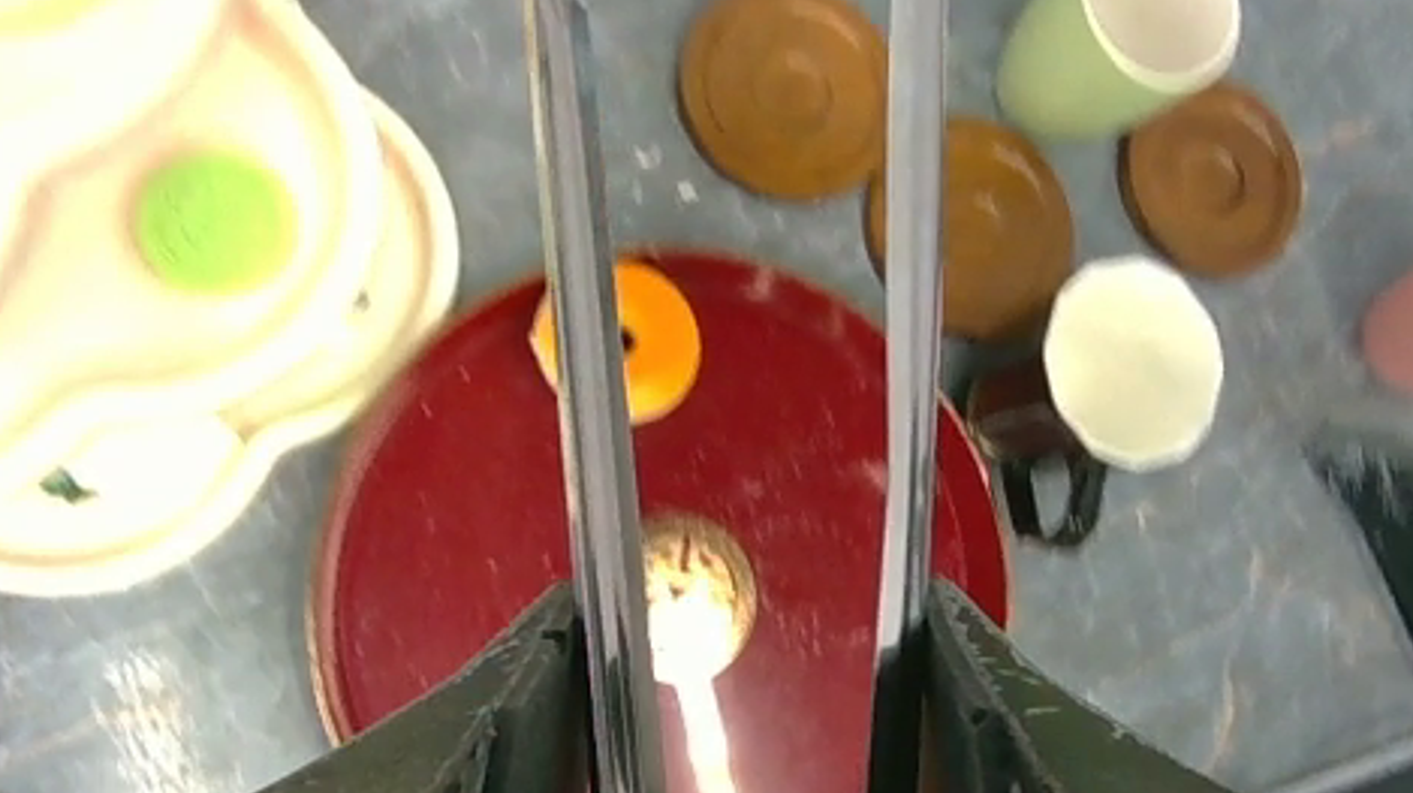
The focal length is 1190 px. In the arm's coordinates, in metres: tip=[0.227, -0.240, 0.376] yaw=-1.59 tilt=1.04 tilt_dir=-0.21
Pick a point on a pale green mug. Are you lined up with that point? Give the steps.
Pale green mug: pixel (1089, 37)
Where the gripper would land if lowered vertically: (492, 629)
Error right in the picture ≈ 0.233 m
Error up in the picture ≈ 0.253 m
Picture right, in the arm's axes = (cos(yaw), sin(yaw)) = (cos(-1.59), sin(-1.59)) = (-0.019, -1.000)
Picture up, in the arm's axes = (-sin(yaw), cos(yaw)) = (1.000, -0.019)
Move = error right · picture right + error up · picture up = 0.233 · (-0.019, -1.000) + 0.253 · (1.000, -0.019) = (0.249, -0.238) m
Target = tip + move = (0.227, -0.240) + (0.249, -0.238) = (0.476, -0.478) m
Length of the move = √(0.249² + (-0.238)²) = 0.344 m
Lined up (within 0.02 m)? 0.344 ≥ 0.02, so no
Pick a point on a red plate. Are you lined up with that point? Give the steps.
Red plate: pixel (444, 541)
Where the gripper would land if lowered vertically: (492, 629)
Error right in the picture ≈ -0.022 m
Error up in the picture ≈ 0.037 m
Picture right, in the arm's axes = (cos(yaw), sin(yaw)) = (cos(-1.59), sin(-1.59)) = (-0.019, -1.000)
Picture up, in the arm's axes = (-sin(yaw), cos(yaw)) = (1.000, -0.019)
Move = error right · picture right + error up · picture up = -0.022 · (-0.019, -1.000) + 0.037 · (1.000, -0.019) = (0.037, 0.021) m
Target = tip + move = (0.227, -0.240) + (0.037, 0.021) = (0.264, -0.219) m
Length of the move = √(0.037² + 0.021²) = 0.043 m
Lined up (within 0.02 m)? 0.043 ≥ 0.02, so no
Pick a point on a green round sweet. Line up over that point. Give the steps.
Green round sweet: pixel (212, 215)
Where the gripper would land if lowered vertically: (492, 629)
Error right in the picture ≈ -0.099 m
Error up in the picture ≈ 0.121 m
Picture right, in the arm's axes = (cos(yaw), sin(yaw)) = (cos(-1.59), sin(-1.59)) = (-0.019, -1.000)
Picture up, in the arm's axes = (-sin(yaw), cos(yaw)) = (1.000, -0.019)
Move = error right · picture right + error up · picture up = -0.099 · (-0.019, -1.000) + 0.121 · (1.000, -0.019) = (0.123, 0.097) m
Target = tip + move = (0.227, -0.240) + (0.123, 0.097) = (0.350, -0.143) m
Length of the move = √(0.123² + 0.097²) = 0.157 m
Lined up before moving (within 0.02 m)? 0.157 ≥ 0.02, so no
